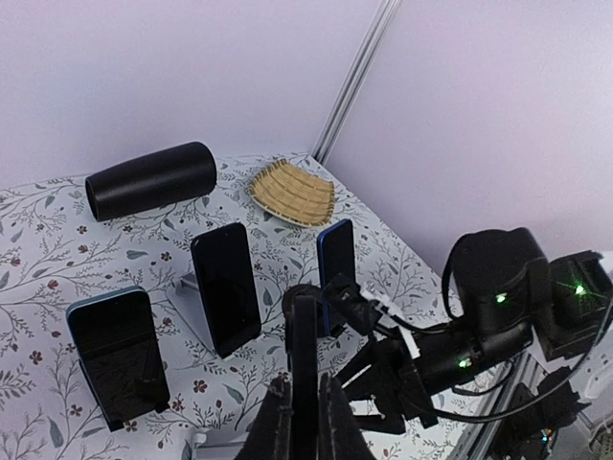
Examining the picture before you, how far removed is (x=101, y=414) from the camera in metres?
0.256

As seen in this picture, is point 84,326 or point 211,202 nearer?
point 84,326

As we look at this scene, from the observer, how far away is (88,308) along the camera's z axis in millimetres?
200

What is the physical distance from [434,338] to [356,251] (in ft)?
1.255

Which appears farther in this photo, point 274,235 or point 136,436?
point 274,235

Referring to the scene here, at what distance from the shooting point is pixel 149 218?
0.490 metres

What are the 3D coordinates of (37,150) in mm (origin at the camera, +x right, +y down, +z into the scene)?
(-438, -123, 406)

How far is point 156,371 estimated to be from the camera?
26.0 centimetres

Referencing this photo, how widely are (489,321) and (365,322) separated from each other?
0.324 ft

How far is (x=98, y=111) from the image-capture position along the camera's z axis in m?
0.445

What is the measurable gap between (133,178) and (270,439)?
46.8 centimetres

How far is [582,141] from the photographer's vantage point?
437 mm

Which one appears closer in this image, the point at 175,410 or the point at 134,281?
the point at 175,410

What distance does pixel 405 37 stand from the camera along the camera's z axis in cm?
65.5

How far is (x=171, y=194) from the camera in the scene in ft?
1.613

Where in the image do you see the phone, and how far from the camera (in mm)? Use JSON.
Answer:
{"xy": [305, 345], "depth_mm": 99}

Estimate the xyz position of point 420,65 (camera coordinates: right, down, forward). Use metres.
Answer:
(0.267, -0.363, 0.649)

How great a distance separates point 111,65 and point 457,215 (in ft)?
2.375
